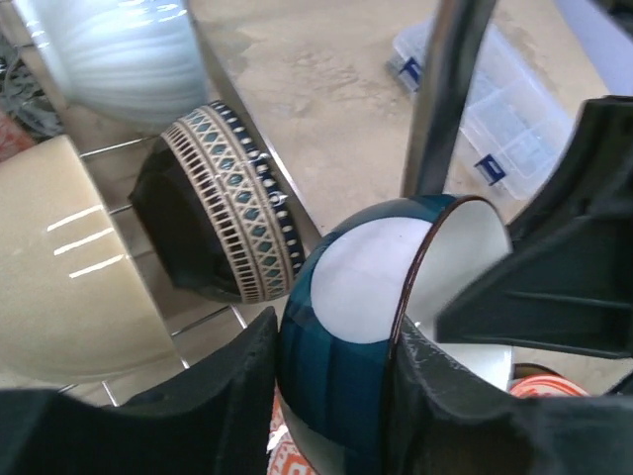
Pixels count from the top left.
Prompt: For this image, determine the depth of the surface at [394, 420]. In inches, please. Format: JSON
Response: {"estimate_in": 4.2}

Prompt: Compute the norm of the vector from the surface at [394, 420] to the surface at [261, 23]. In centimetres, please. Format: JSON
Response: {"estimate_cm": 39.8}

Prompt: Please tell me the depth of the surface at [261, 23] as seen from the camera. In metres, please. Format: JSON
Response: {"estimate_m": 0.409}

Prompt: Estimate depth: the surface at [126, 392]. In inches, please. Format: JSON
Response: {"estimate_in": 10.7}

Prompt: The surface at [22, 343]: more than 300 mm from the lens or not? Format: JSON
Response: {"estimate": false}

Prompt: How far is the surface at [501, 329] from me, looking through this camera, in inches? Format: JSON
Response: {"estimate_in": 6.8}

